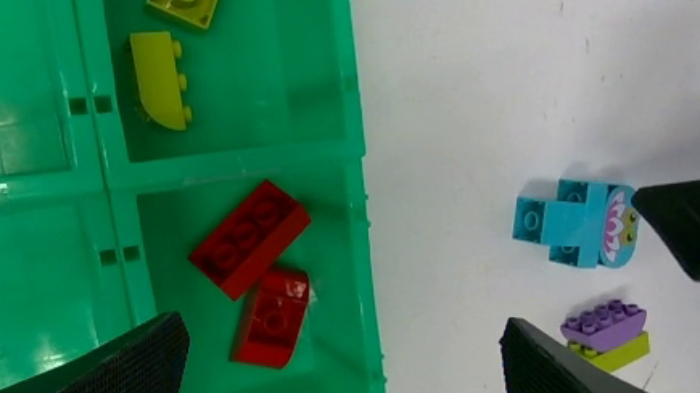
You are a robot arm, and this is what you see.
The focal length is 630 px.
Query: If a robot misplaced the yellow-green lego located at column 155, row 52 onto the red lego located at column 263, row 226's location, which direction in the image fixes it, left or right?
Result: left
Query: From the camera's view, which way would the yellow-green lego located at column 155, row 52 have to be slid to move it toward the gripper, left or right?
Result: right
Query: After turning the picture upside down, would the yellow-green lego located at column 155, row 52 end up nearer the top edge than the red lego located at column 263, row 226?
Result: no
